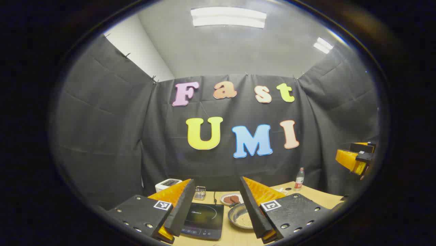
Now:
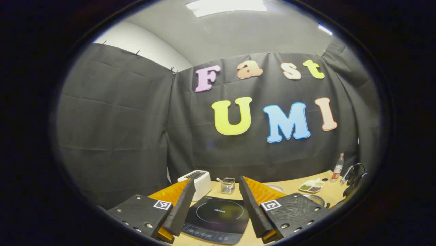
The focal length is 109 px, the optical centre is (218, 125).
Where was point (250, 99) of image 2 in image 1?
[221, 119]
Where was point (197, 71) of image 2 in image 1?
[176, 85]
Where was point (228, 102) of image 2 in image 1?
[201, 120]
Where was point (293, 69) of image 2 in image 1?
[265, 93]
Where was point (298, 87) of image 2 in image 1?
[266, 110]
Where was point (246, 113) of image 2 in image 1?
[217, 131]
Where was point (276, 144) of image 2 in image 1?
[241, 159]
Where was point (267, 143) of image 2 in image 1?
[234, 158]
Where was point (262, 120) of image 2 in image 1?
[230, 138]
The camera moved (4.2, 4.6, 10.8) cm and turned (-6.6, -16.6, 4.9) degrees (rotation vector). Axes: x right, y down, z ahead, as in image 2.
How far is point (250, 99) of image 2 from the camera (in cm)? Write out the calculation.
Same point in image 1: (221, 119)
Lens distortion: too large to triangulate
Depth ≈ 86.4 cm
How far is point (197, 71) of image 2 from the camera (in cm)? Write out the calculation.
Same point in image 1: (176, 85)
Lens distortion: too large to triangulate
Depth ≈ 118.0 cm
